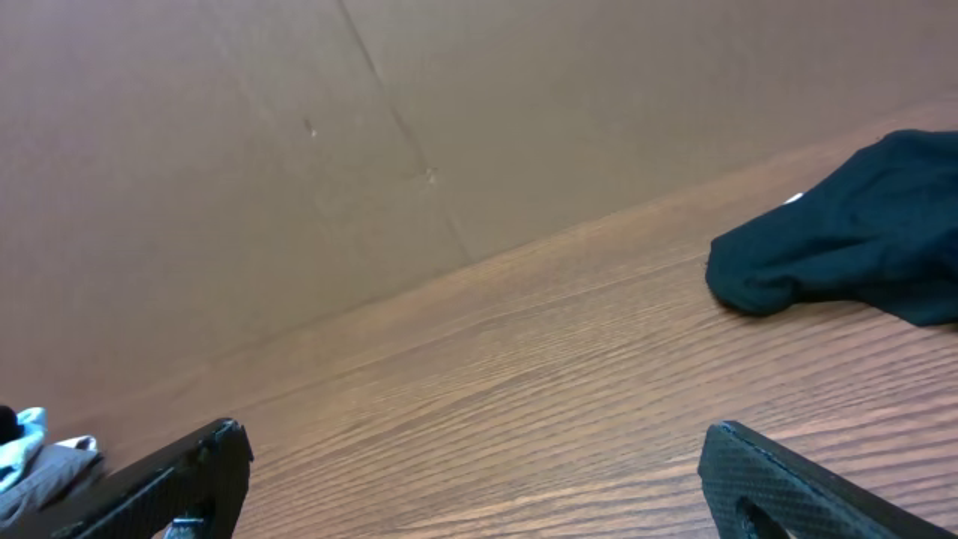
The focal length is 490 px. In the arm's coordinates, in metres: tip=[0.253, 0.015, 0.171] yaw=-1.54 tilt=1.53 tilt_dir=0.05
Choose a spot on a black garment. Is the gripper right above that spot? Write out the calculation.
Black garment: pixel (859, 241)
Where the gripper would land: below the image
Gap right in the image ≈ 0.225 m
Gap up in the image ≈ 0.248 m
Image right, in the arm's axes = (cos(yaw), sin(yaw)) = (cos(-1.54), sin(-1.54)) = (0.031, -1.000)
Image up, in the arm's axes = (-sin(yaw), cos(yaw)) = (1.000, 0.031)
Move = gap right * image right + gap up * image up = 0.225 * (0.031, -1.000) + 0.248 * (1.000, 0.031) = (0.255, -0.217) m
Goal = tip + move = (0.253, 0.015) + (0.255, -0.217) = (0.508, -0.202) m
Distance to move = sqrt(0.255^2 + (-0.217)^2) = 0.335 m
Lined up (within 0.02 m)? 0.335 >= 0.02, so no
